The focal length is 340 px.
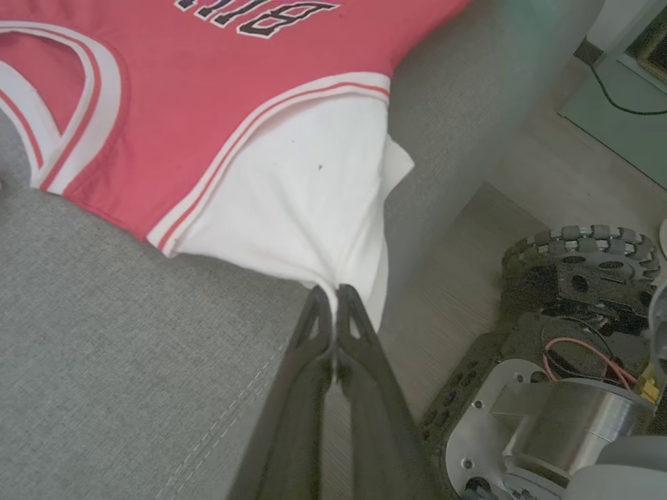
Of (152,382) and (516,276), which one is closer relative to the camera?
(152,382)

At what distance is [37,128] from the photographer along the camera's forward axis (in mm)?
183

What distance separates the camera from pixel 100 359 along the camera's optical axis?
6.36 inches

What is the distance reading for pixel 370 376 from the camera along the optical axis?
0.072m

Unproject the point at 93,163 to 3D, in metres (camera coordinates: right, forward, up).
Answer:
(-0.131, 0.180, 0.047)

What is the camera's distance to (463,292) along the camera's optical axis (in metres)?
0.655

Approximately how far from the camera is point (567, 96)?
842mm

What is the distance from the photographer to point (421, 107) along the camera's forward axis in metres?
0.247

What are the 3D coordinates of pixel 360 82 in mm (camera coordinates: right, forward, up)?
(13, 169, 84)

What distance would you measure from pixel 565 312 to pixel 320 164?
50.9cm

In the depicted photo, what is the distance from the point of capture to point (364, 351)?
0.078 metres

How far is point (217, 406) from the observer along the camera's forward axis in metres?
0.172

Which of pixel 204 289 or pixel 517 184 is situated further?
pixel 517 184

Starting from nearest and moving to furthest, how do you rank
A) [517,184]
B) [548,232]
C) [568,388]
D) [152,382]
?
[152,382] < [568,388] < [548,232] < [517,184]

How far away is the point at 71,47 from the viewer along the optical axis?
20.1cm

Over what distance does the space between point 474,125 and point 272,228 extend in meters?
0.211

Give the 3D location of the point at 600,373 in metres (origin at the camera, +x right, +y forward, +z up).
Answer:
(0.359, 0.454, -0.167)

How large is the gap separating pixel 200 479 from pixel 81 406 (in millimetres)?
66

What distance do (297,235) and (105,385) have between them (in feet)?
0.404

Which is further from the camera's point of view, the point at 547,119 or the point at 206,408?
the point at 547,119

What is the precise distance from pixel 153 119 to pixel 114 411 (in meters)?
0.152

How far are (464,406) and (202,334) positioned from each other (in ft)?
1.153

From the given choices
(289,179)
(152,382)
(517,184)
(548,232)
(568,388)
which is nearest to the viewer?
(289,179)
